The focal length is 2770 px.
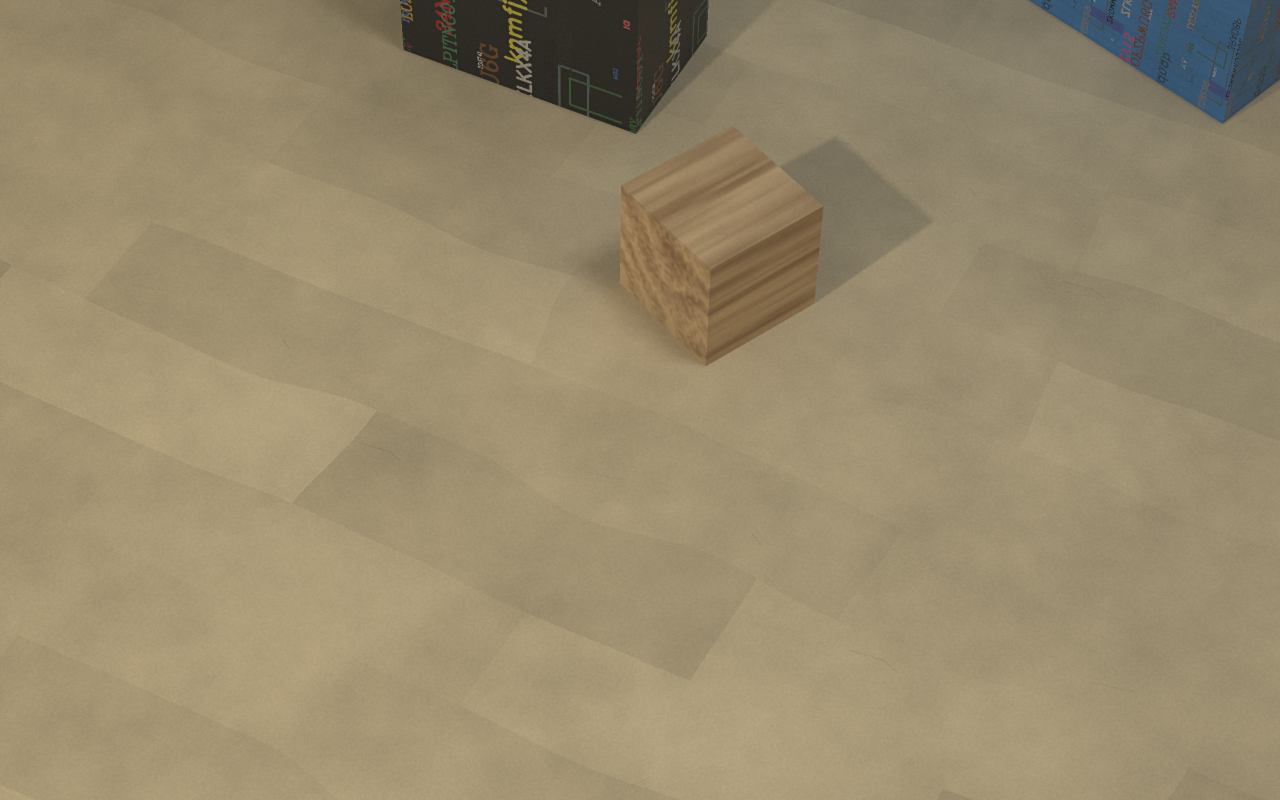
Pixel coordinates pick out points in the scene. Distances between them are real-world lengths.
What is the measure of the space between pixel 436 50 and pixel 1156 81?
0.281 metres

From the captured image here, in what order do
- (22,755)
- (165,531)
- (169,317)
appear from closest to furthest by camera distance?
(22,755) → (165,531) → (169,317)

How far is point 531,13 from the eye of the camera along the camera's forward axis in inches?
40.86

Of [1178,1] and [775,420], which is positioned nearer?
[775,420]

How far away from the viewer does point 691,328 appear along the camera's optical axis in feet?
3.209

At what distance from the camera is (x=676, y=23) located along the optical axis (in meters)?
1.055

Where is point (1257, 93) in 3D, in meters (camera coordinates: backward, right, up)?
(-1.074, 0.239, 0.119)

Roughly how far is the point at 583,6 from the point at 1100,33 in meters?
0.213

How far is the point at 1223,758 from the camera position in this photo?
879 millimetres

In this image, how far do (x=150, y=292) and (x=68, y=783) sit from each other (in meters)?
0.209

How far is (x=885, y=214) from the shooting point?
1.033 m

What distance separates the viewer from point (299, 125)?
3.476 feet

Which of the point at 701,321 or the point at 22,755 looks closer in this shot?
the point at 22,755

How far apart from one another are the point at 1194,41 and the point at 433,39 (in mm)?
292

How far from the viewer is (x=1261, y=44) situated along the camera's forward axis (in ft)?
3.442

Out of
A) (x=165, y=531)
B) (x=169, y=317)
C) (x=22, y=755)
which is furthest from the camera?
(x=169, y=317)

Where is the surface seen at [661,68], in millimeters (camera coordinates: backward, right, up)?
(-1058, 8, 127)

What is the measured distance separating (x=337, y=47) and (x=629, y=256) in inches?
6.84

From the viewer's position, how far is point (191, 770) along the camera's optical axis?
0.870m

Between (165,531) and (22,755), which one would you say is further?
(165,531)

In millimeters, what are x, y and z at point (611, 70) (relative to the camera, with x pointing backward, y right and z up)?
(-1039, -11, 124)

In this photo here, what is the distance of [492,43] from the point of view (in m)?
1.060
